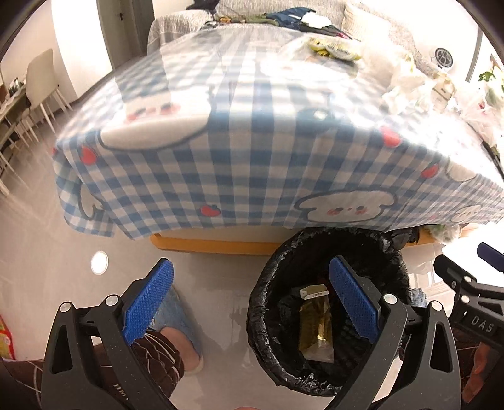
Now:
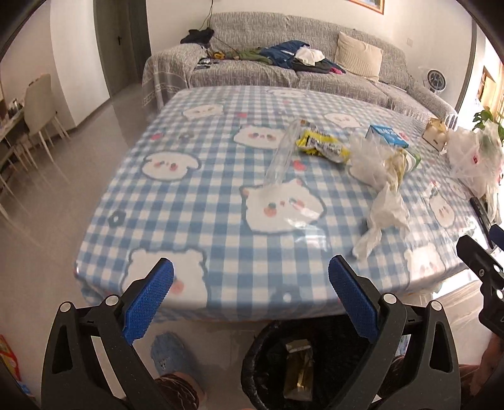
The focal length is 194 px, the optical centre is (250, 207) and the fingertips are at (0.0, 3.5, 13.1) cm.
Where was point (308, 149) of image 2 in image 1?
[319, 48]
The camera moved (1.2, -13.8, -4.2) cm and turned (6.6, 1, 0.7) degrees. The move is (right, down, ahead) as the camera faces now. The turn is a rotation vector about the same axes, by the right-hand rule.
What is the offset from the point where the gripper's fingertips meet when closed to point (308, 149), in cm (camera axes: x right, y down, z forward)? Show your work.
Match in image 1: (319, 48)
Lens distortion: too large to triangulate
Depth by eye ≈ 29.6 cm
Right of the camera ≈ 9.4 cm
Down from the camera ≈ -9.4 cm
Offset = (right, down, depth) − fingertips = (9.4, -9.4, 29.6) − (0.0, 3.5, 13.1) = (9.4, -12.9, 16.5) cm
Between the fingers? no
